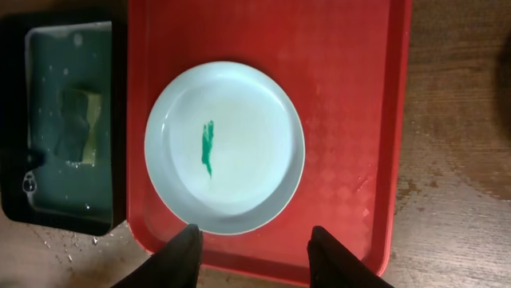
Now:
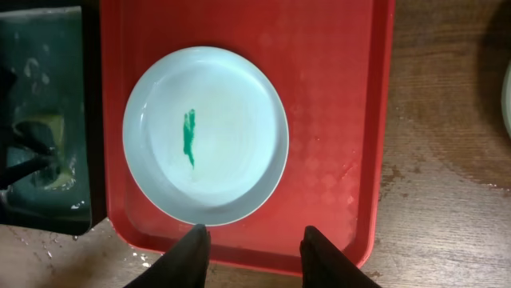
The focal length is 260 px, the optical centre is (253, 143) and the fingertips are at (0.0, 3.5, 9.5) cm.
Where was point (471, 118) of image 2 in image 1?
[489, 133]
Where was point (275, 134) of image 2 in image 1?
[291, 146]
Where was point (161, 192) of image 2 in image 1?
[179, 200]
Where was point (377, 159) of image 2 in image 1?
[393, 173]
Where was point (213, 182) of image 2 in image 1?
[230, 192]
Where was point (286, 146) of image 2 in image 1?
[302, 157]
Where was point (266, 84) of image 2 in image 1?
[282, 97]
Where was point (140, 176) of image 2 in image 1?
[160, 183]
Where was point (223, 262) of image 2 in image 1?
[236, 271]
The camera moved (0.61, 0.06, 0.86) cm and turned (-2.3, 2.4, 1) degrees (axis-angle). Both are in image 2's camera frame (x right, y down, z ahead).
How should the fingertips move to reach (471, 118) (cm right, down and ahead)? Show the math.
In image 1: (489, 133)
Lens distortion: small
Corrected for the turn = (489, 133) rotated by (2.3, -2.4, -1) degrees = (470, 119)
Disparity in x = 470 - 471 = -1 px, too small to triangulate
Depth by eye: about 23.4 cm
Right of the camera: about 19.9 cm
Down from the camera: about -2.3 cm
Offset = (right, down, depth) - fingertips = (19.9, -2.3, 23.4) - (0.0, 3.5, 9.5) = (19.9, -5.8, 13.9) cm
Between the fingers? no
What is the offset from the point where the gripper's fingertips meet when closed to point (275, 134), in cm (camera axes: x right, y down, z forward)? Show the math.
In image 1: (291, 146)
Lens distortion: small
Corrected for the turn = (291, 146) rotated by (2.3, -2.4, -1) degrees = (280, 135)
Disparity in x = 280 - 275 = 5 px, too small to triangulate
Depth by eye: about 27.1 cm
Right of the camera = (x - centre x) * depth / focal length = (275 - 253) * 27.1 / 260 = 2.3 cm
Down from the camera = (y - centre y) * depth / focal length = (134 - 143) * 27.1 / 260 = -0.9 cm
Offset = (right, down, depth) - fingertips = (2.3, -0.9, 27.1) - (0.0, 3.5, 9.5) = (2.3, -4.4, 17.6) cm
Between the fingers? no
